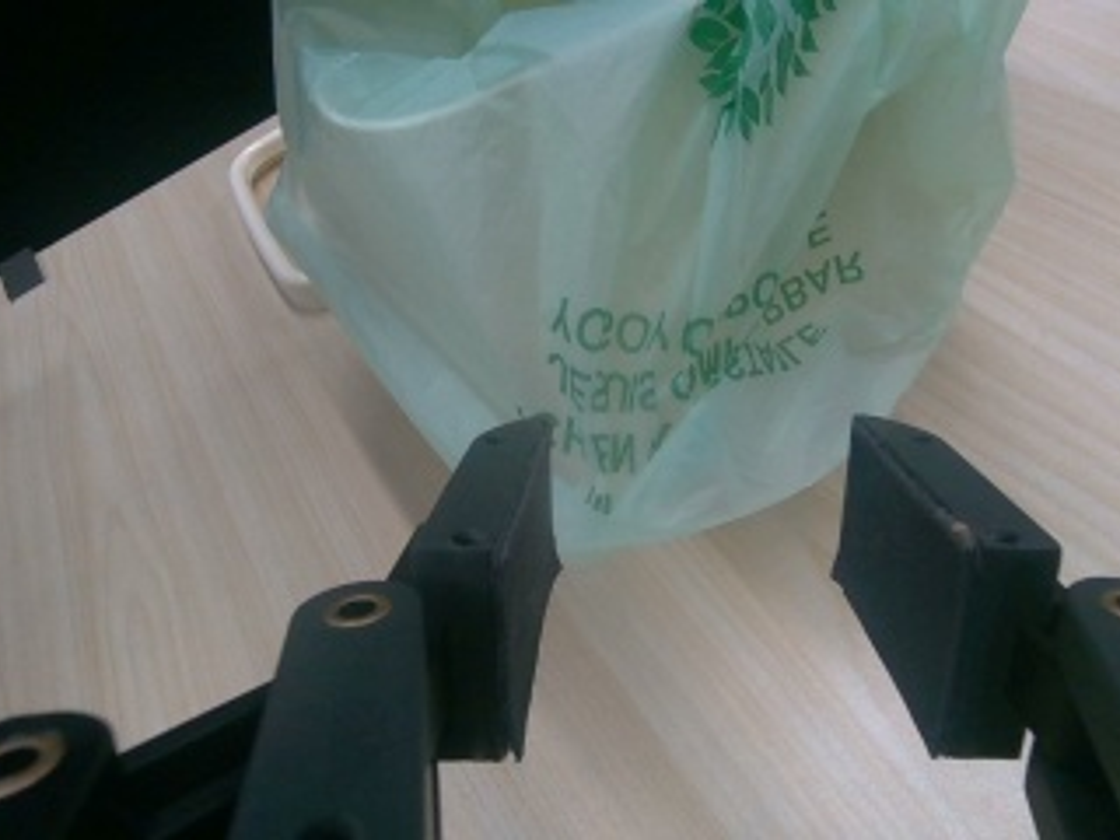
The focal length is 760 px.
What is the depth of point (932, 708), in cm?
8.1
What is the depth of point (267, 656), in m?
0.251
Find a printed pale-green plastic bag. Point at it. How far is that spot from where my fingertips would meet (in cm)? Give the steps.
Where the fingertips would meet: at (688, 480), depth ≈ 11.2 cm
Printed pale-green plastic bag: at (638, 204), depth ≈ 14.5 cm
Forward = object depth − fingertip depth = 14.5 − 11.2 = 3.3 cm
Right of the fingertips ≈ -0.7 cm
Down from the fingertips ≈ -5.0 cm
Distance = √(forward² + right² + down²) = √(3.3² + (-0.7)² + (-5.0)²) = 6.0 cm
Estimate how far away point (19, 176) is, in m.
0.556
